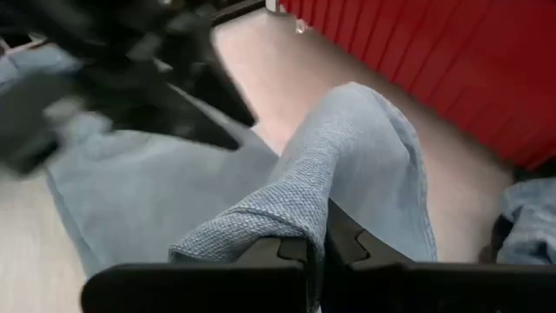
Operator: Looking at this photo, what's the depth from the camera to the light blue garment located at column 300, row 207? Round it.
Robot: Approx. 0.08 metres
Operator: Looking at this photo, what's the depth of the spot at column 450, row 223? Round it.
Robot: Approx. 0.35 metres
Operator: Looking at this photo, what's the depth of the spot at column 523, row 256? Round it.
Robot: Approx. 0.23 metres
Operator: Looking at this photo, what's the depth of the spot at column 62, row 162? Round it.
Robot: Approx. 0.36 metres
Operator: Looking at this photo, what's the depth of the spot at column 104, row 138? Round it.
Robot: Approx. 0.38 metres
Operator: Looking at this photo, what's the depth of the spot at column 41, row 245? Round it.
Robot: Approx. 0.32 metres
